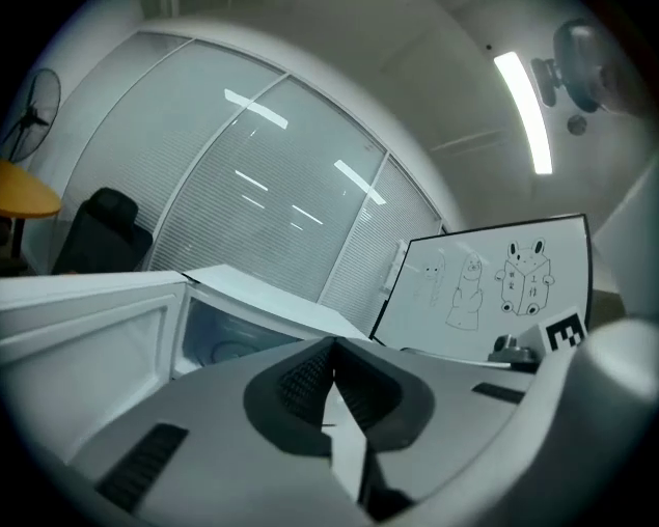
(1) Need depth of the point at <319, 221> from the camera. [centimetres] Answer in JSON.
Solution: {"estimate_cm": 101.7}
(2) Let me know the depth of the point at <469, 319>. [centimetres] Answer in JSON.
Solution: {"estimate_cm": 58.4}
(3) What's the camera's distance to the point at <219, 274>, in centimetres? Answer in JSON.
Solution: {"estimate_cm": 32.5}
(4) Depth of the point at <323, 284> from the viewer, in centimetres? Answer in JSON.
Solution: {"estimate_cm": 107.5}
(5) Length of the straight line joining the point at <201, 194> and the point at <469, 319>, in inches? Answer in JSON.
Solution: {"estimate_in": 60.6}
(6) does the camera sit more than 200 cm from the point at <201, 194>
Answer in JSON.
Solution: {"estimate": false}
